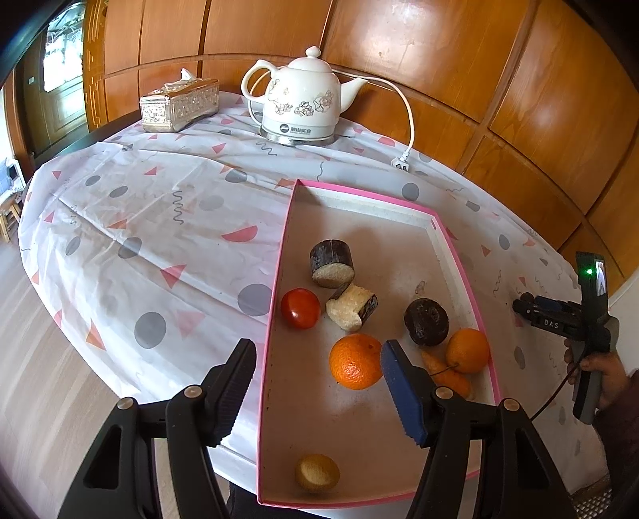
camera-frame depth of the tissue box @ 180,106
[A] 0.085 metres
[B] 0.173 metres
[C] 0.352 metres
[C]
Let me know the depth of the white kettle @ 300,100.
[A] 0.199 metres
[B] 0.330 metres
[B]
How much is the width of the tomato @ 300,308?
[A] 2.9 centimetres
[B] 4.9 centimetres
[A]
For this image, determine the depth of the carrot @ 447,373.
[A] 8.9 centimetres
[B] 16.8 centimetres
[B]
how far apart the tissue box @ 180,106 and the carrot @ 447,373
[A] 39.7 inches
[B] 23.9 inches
[B]
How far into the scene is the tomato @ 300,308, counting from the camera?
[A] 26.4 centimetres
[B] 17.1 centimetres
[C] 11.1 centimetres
[B]
